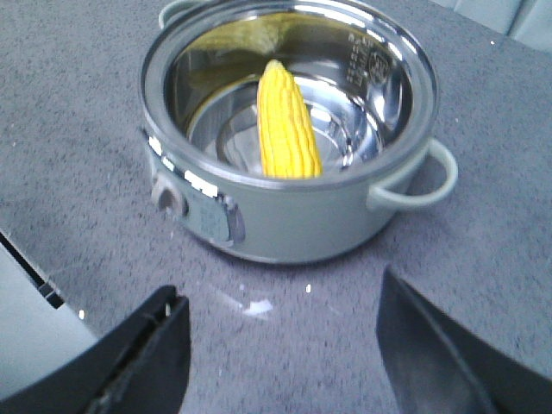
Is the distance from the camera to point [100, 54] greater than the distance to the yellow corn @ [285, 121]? yes
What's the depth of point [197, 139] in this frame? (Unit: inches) Its depth is about 16.4 in.
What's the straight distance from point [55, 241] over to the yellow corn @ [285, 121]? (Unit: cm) Best guess: 24.1 cm.
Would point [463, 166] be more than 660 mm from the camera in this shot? no
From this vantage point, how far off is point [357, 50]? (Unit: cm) That's 40.4 cm.
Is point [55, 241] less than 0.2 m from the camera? no
